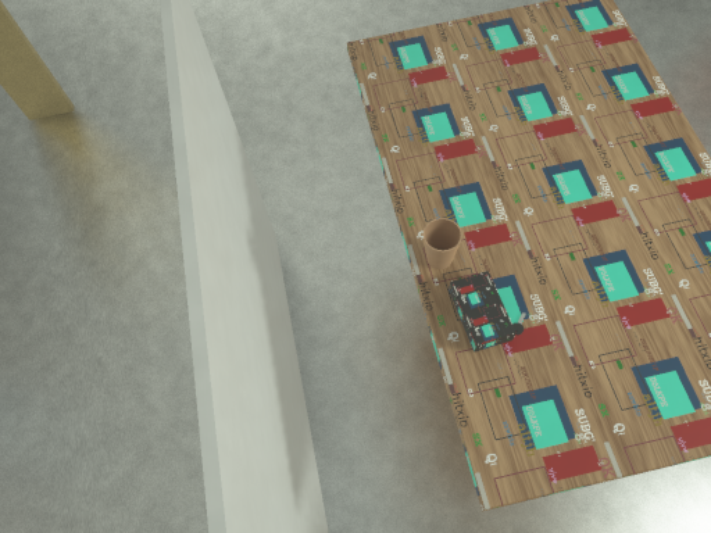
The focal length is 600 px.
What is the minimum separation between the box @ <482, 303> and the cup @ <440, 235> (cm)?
4.4 cm
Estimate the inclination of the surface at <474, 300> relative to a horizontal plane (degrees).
0°
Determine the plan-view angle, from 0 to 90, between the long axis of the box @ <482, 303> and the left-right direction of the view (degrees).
74°
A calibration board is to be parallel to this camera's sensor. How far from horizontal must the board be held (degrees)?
27°
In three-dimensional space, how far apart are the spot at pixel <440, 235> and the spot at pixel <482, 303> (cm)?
16.4 cm
